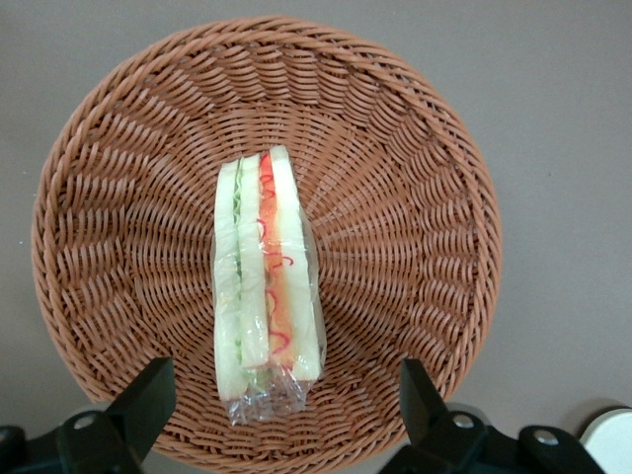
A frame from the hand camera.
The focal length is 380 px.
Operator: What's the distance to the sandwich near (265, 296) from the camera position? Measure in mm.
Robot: 181 mm
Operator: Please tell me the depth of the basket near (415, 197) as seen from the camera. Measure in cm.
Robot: 27.4 cm
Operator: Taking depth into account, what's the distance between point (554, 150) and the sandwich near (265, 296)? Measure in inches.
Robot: 9.7 in
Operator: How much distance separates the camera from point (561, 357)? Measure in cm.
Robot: 30.9 cm
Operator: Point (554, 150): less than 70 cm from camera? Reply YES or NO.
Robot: YES
